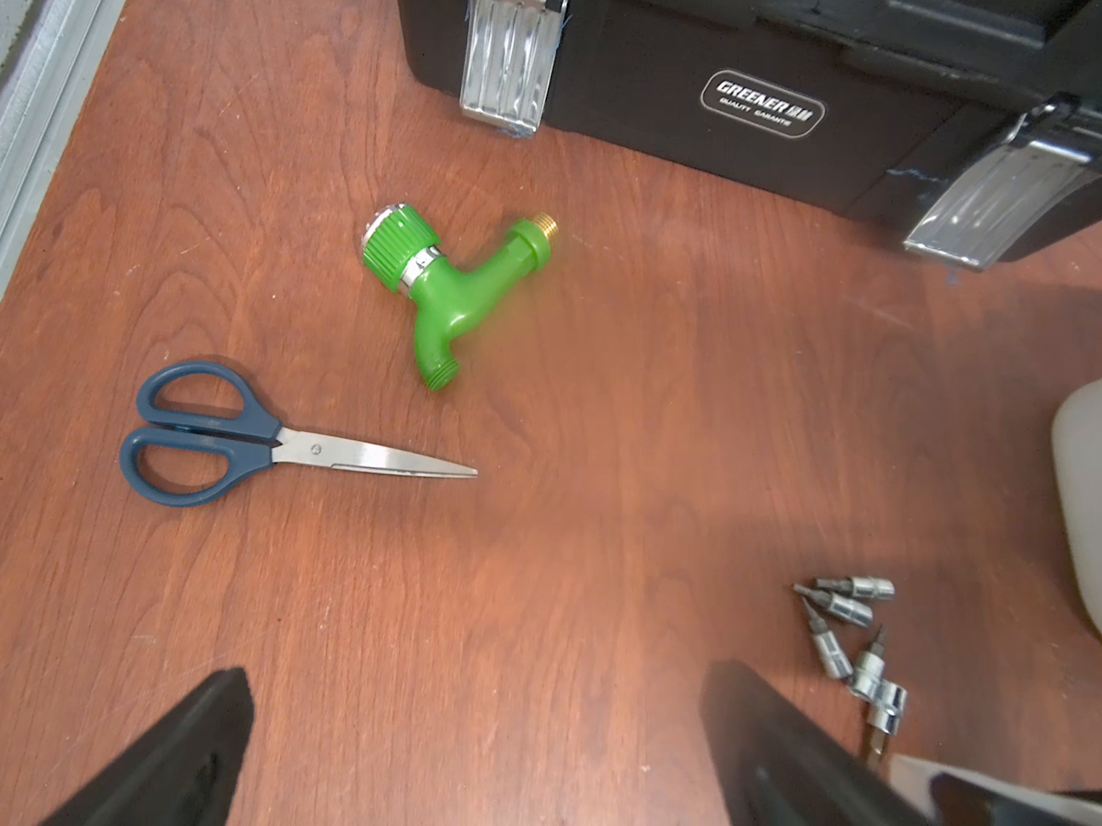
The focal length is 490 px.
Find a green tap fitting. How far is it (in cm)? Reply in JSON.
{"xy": [452, 290], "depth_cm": 24.4}
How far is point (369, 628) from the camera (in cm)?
22.2
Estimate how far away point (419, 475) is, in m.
0.241
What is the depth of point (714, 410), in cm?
26.2
